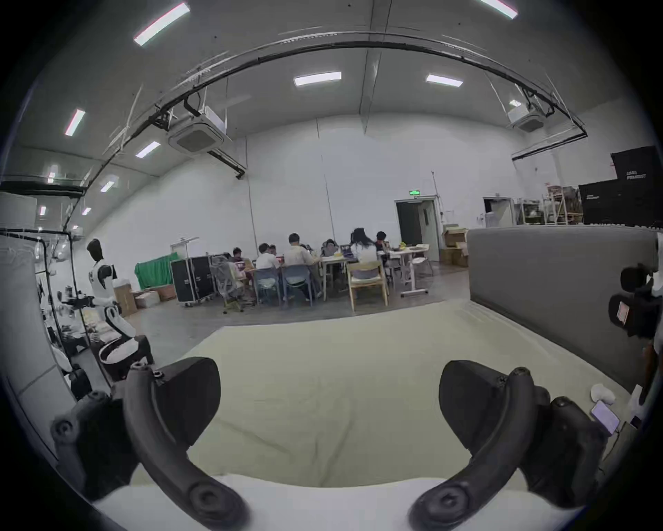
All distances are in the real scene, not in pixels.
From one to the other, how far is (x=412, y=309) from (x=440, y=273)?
3.792 metres

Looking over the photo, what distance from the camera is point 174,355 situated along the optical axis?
1794mm

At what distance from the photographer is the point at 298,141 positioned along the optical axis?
18.604 ft

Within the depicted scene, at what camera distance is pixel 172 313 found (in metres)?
3.891

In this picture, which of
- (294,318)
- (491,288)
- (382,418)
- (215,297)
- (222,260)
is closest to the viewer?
(382,418)

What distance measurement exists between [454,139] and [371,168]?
3.707 meters

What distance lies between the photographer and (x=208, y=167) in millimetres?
5840

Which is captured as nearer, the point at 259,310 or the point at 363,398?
the point at 363,398

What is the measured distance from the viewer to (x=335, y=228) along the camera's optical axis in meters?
5.999

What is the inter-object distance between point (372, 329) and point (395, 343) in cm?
22.7

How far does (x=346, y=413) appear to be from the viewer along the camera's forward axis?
1.693 feet

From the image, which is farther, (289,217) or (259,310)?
(289,217)

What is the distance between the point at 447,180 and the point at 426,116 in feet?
8.594

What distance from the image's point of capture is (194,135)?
2328mm

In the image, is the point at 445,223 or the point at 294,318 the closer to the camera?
the point at 294,318

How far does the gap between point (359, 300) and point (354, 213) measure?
3377 mm

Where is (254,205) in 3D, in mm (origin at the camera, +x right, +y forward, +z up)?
(-2547, 5990, 2005)

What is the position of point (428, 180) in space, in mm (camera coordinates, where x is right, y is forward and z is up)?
(3229, 5690, 2880)

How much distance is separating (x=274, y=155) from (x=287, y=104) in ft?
5.853

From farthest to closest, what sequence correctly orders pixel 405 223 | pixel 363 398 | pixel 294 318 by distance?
pixel 405 223, pixel 294 318, pixel 363 398

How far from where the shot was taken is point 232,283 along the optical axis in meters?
3.507

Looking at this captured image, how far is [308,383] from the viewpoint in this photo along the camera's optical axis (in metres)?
0.701

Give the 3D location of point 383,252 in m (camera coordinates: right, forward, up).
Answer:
(0.968, 3.615, 0.257)
